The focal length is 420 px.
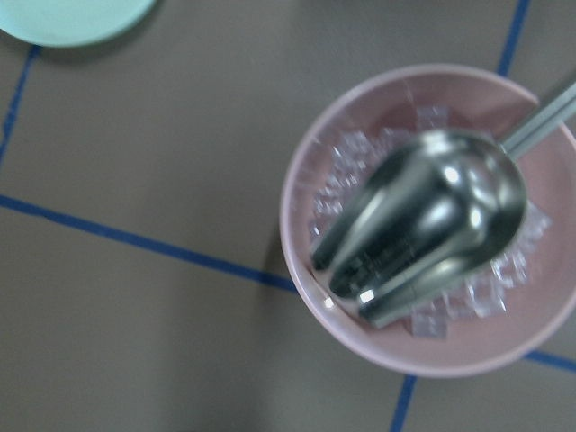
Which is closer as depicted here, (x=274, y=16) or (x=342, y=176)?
(x=342, y=176)

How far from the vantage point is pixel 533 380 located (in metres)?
0.343

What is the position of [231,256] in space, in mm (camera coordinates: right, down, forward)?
(-48, 35, 350)

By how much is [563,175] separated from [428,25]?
0.164 metres

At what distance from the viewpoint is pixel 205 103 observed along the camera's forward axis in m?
0.352

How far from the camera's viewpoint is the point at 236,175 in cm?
35.1

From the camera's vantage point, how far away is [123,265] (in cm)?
35.1

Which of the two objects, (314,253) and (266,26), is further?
(266,26)

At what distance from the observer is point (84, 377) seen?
35.0 centimetres

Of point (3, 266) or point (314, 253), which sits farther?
point (3, 266)

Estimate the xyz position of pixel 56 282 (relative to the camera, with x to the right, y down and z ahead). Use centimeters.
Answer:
(-19.7, 5.7, 35.1)

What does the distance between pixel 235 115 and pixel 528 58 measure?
0.253m

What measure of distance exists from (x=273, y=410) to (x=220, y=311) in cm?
9.3

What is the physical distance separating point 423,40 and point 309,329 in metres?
0.263

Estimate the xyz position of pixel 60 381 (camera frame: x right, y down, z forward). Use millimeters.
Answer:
(-193, 140, 350)

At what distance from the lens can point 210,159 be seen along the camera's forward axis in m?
0.351

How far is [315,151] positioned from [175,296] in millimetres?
172

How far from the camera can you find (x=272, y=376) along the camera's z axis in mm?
347

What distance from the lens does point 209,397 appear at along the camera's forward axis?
0.348 metres

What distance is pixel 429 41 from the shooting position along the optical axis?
1.160ft

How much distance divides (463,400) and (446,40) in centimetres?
30.2
